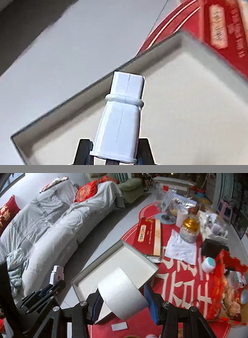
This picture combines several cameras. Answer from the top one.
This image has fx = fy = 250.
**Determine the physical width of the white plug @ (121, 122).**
0.6 in.

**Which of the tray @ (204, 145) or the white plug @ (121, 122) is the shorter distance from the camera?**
The white plug.

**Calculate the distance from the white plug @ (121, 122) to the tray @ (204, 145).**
9.4 in.

